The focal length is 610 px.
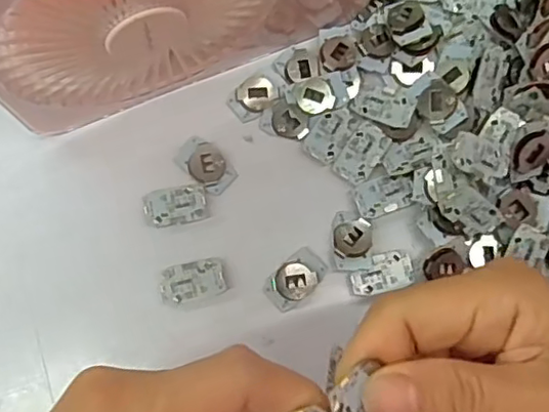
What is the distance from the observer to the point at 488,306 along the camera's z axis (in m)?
0.205

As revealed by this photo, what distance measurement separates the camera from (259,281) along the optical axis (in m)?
0.296

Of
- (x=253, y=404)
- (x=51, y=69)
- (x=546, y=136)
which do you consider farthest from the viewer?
(x=546, y=136)

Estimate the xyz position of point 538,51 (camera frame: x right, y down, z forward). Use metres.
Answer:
(0.123, -0.072, 0.294)

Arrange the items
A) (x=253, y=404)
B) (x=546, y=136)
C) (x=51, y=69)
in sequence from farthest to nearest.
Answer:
(x=546, y=136), (x=51, y=69), (x=253, y=404)

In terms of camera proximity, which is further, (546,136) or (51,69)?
(546,136)

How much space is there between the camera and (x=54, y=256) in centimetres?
29.1

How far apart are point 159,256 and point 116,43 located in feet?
0.340

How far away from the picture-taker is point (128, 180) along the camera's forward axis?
29.9cm

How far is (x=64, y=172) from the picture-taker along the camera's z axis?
29.8cm

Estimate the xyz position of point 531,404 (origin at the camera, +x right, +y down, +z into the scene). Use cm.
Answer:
(7.6, 5.9, 18.7)

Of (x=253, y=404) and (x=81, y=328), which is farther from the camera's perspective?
(x=81, y=328)

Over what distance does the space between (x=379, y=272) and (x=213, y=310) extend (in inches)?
3.19

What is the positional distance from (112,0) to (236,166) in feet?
0.339

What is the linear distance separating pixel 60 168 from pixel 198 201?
7.1 centimetres

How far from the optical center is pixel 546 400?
187mm

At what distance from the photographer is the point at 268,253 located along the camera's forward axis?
0.299m

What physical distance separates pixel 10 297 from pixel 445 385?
8.00 inches

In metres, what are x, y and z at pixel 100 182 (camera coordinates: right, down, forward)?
(-0.086, -0.011, 0.299)

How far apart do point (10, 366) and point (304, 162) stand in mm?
172

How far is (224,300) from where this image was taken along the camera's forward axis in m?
0.292

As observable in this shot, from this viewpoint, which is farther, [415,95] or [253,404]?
[415,95]

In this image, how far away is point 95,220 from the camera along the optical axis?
0.968 ft
